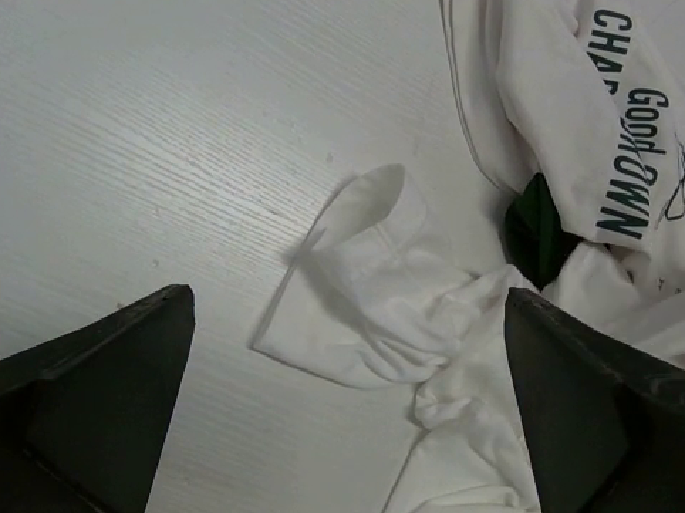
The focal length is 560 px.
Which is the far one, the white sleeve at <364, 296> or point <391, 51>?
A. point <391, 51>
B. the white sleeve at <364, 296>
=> A
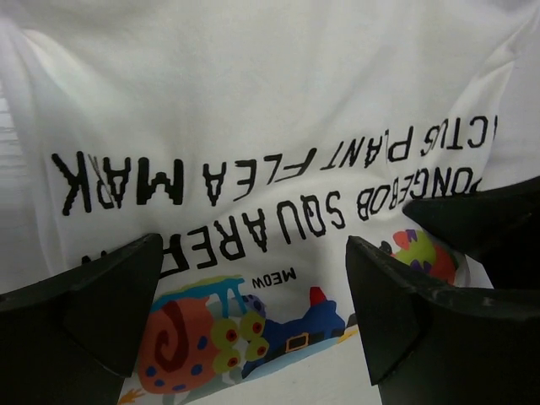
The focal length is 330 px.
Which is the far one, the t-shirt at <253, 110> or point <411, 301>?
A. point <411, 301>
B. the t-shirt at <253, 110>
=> B
